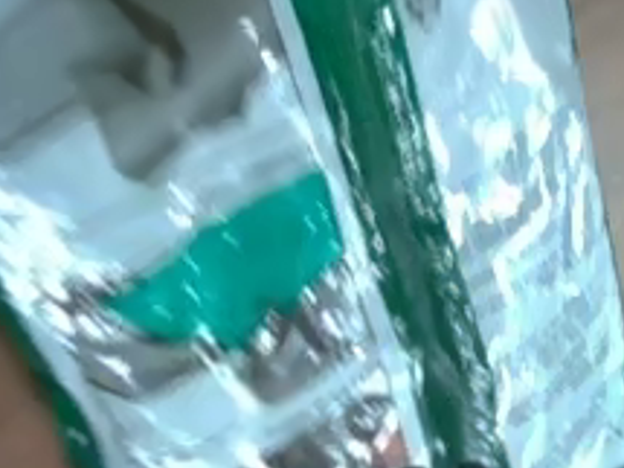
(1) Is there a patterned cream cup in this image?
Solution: no
